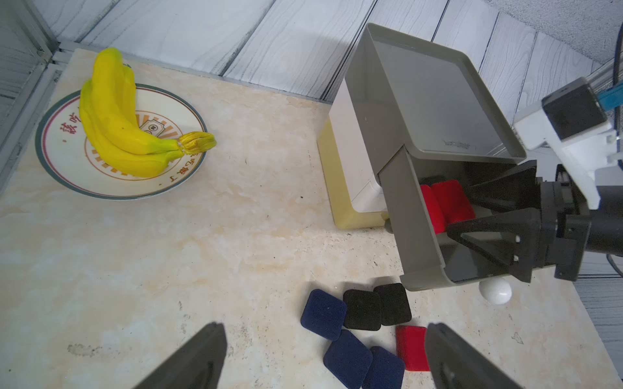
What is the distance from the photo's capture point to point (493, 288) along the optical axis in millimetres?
230

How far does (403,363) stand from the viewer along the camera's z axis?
33.0cm

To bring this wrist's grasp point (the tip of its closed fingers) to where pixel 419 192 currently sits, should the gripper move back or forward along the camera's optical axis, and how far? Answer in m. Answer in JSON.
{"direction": "forward", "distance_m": 0.117}

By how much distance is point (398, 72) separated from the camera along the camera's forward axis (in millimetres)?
275

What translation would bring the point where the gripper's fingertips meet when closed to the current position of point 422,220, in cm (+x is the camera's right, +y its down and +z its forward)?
(9.9, -3.6, 11.2)

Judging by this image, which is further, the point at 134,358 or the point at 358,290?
the point at 358,290

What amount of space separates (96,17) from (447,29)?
2.094 feet

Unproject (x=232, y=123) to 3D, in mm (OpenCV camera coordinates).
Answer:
(-162, -143, 412)

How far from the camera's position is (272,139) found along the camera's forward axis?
1.407 feet

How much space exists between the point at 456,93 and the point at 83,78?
573mm

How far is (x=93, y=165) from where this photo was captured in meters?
0.300

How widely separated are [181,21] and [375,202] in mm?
437

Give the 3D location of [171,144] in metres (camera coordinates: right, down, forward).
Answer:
(-0.201, -0.077, 0.298)

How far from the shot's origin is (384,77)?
0.826 feet

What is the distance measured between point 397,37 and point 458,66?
0.116 metres

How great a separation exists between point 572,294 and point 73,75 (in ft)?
3.721

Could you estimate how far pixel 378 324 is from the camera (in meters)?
0.342

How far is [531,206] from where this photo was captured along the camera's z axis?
0.770ft

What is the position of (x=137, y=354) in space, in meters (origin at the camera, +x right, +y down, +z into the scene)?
(-0.207, 0.159, 0.247)

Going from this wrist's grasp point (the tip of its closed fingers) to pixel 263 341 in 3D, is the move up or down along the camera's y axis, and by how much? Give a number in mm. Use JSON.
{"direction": "down", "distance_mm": 123}

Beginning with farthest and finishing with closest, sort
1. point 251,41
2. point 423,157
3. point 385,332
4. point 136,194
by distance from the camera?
point 251,41, point 385,332, point 136,194, point 423,157

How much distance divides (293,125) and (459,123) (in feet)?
0.999

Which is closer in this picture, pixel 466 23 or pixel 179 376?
pixel 179 376

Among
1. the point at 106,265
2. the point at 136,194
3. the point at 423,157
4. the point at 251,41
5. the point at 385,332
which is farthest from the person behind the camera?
the point at 251,41

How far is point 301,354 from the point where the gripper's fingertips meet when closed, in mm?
258

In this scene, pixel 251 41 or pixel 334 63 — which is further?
pixel 334 63

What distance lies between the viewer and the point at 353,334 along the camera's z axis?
34.0cm
